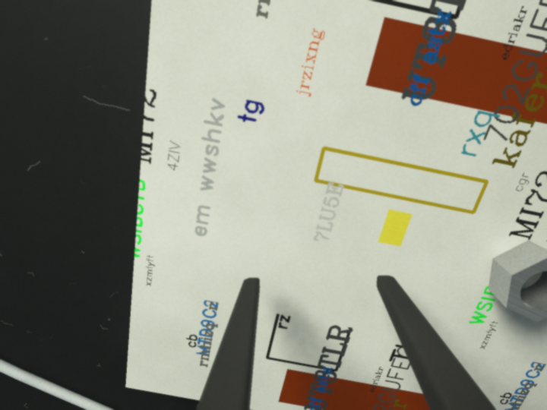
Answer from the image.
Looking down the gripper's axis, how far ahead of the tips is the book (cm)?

Roughly 0.9 centimeters.

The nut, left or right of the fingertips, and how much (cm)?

Right: 5.5 centimeters.

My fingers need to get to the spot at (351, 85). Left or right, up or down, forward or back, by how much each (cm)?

Right: 0.7 centimeters; up: 5.5 centimeters; forward: 0.9 centimeters.

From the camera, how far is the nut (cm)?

Roughly 10.0 centimeters.

